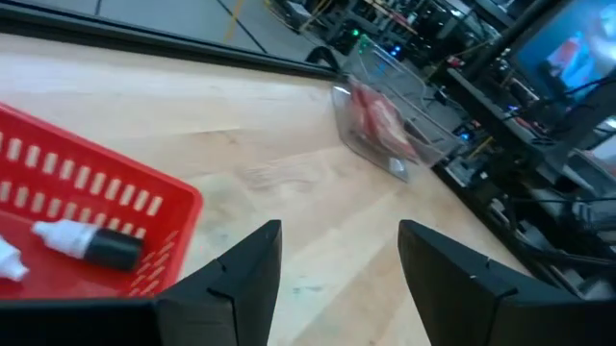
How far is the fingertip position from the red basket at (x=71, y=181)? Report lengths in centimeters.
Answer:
13.3 cm
